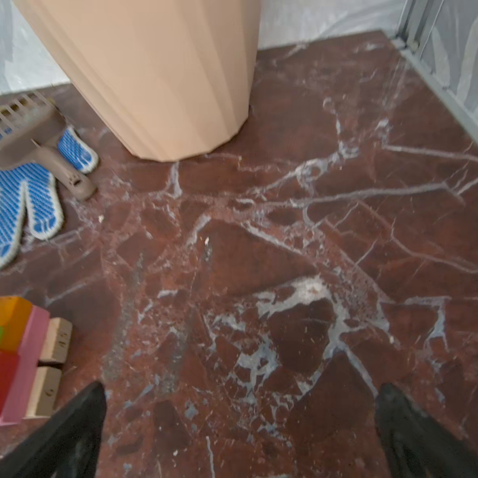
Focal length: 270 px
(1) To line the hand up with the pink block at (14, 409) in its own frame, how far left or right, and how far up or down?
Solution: 12.1cm to the left, then 5.7cm down
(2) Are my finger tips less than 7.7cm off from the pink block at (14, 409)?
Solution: no
